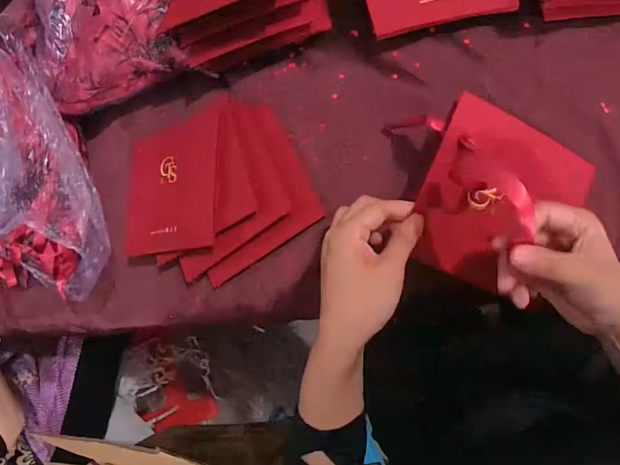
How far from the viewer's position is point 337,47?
1.320ft

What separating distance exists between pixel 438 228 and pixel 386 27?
0.654 feet

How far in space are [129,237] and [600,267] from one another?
0.469 m

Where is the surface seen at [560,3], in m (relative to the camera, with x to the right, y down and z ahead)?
(0.225, -0.227, 0.308)

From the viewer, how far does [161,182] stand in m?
0.448

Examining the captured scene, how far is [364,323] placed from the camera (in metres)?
0.289

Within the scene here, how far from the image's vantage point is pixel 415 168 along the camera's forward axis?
36.8cm

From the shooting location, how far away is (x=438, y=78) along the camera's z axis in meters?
0.364

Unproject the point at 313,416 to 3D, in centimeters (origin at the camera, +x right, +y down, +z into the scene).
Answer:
(-0.2, 14.8, 32.2)

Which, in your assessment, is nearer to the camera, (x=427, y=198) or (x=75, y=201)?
(x=427, y=198)

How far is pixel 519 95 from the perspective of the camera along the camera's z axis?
337 millimetres

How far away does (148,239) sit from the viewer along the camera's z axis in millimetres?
450

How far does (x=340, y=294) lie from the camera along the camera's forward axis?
11.35 inches

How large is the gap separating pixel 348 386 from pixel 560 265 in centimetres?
18.5

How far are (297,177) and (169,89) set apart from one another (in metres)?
0.227

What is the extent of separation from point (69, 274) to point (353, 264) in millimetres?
399

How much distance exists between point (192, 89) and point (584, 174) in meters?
0.424

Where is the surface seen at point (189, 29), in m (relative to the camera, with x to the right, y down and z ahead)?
(-0.138, -0.215, 0.407)

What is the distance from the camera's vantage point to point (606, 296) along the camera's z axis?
0.729 feet
